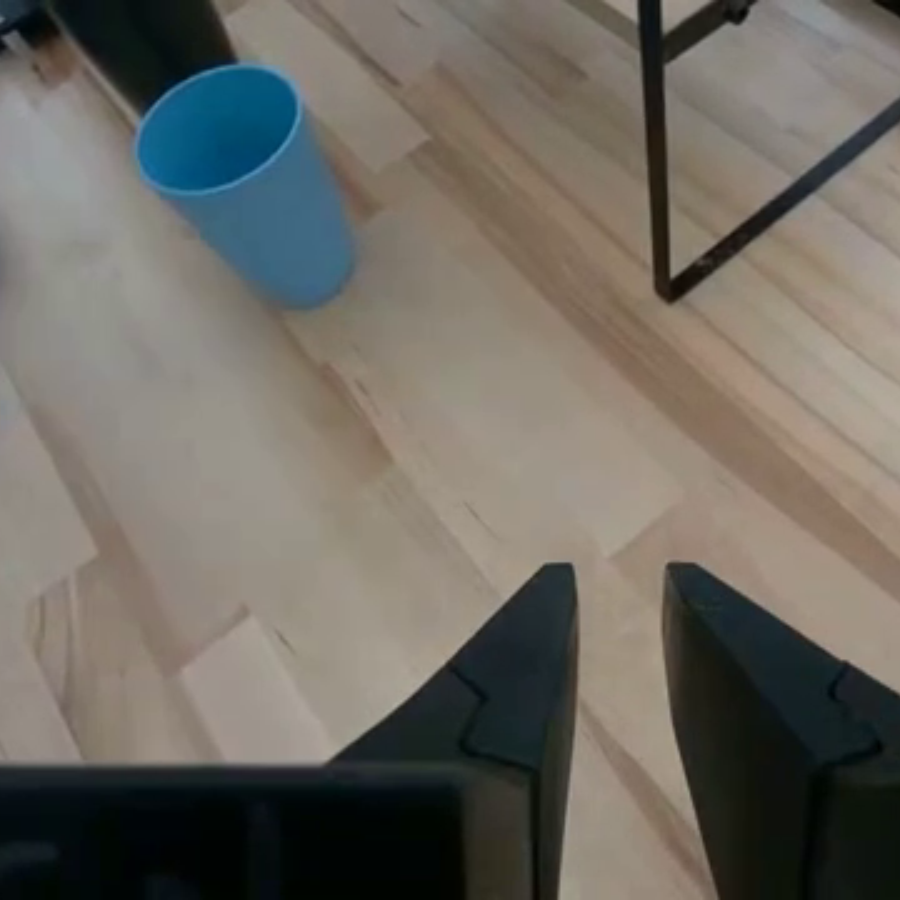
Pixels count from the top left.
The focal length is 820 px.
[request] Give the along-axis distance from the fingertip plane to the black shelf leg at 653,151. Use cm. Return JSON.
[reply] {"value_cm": 25.6}
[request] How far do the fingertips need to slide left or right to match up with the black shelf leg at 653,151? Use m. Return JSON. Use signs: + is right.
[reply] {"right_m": 0.028}
